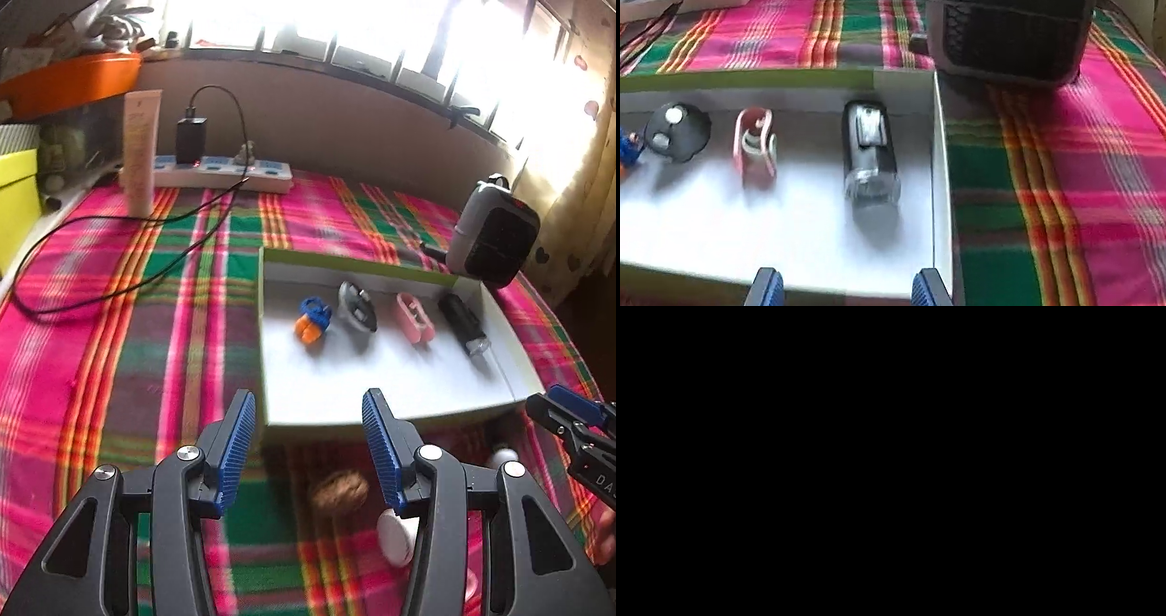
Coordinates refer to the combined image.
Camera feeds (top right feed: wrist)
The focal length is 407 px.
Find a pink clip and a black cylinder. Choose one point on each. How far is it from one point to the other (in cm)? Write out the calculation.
Pink clip: pixel (755, 142), depth ≈ 22.4 cm
Black cylinder: pixel (871, 154), depth ≈ 20.4 cm
Gap across the image ≈ 6.4 cm
Depth gap = 22.4 - 20.4 = 2.0 cm
Straight-line distance = √(gap across the image² + depth gap²) = √(6.4² + 2.0²) = 6.7 cm
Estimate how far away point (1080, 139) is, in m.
0.237
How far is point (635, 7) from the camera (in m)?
0.420
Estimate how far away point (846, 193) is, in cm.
20.6
